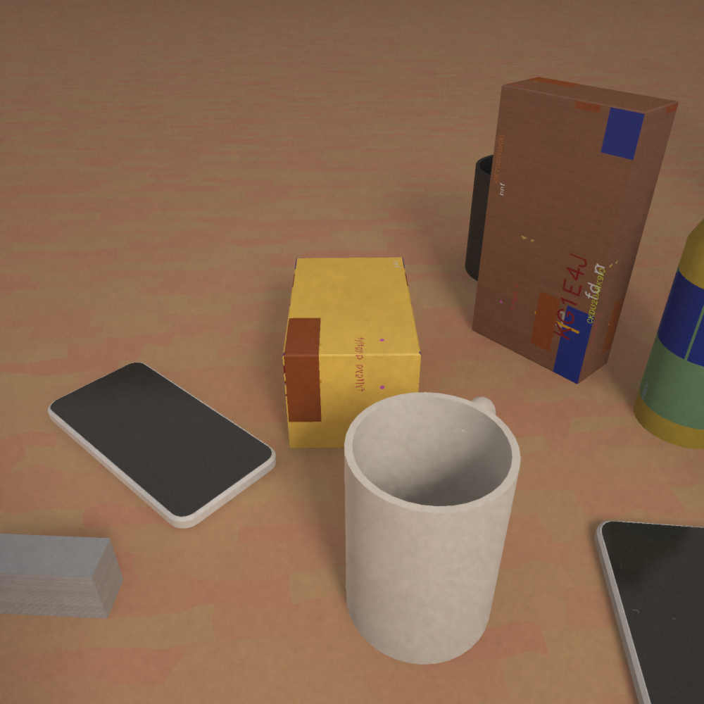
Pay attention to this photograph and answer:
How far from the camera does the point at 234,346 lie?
0.46 metres

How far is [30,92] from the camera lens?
45.96 inches

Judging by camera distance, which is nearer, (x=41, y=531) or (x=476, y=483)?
(x=476, y=483)

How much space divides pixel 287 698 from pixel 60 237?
52.0 centimetres

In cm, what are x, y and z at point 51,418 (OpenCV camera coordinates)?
(-18.6, 4.1, 38.9)

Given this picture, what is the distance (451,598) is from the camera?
0.24 metres

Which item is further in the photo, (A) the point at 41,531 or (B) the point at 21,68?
(B) the point at 21,68

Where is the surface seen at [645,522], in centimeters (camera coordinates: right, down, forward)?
(15.1, 8.8, 32.3)

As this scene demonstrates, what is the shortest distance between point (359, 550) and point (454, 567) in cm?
3.8

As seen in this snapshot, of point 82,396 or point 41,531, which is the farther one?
point 82,396

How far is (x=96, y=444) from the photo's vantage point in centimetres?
36.1

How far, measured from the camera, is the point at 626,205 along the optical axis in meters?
0.35

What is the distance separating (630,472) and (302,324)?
0.20 meters

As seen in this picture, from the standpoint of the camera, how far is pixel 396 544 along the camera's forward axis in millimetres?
224

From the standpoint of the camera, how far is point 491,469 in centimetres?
25.9

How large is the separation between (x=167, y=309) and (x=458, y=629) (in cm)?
34.9

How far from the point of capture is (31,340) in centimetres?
46.8
